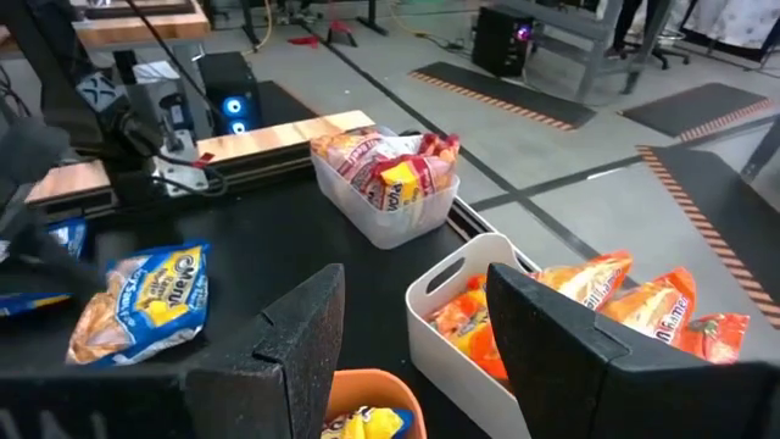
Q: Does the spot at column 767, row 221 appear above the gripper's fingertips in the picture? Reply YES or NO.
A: YES.
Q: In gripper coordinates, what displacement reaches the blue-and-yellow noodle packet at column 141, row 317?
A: It's 225 mm left, 147 mm down and 195 mm forward.
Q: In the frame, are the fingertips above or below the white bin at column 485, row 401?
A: In the frame, the fingertips are above the white bin at column 485, row 401.
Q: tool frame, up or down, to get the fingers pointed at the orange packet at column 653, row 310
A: For pointing at the orange packet at column 653, row 310, the required vertical shift in the gripper's frame is down.
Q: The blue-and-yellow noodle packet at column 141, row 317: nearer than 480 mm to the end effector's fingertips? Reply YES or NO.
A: YES
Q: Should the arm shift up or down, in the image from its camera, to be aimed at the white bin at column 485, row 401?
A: Move the hand down.
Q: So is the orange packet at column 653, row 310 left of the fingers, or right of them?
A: From what I can see, right.
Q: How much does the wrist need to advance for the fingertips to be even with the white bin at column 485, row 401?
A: Around 133 mm to go.
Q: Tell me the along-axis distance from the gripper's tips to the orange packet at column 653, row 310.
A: 130 mm more.
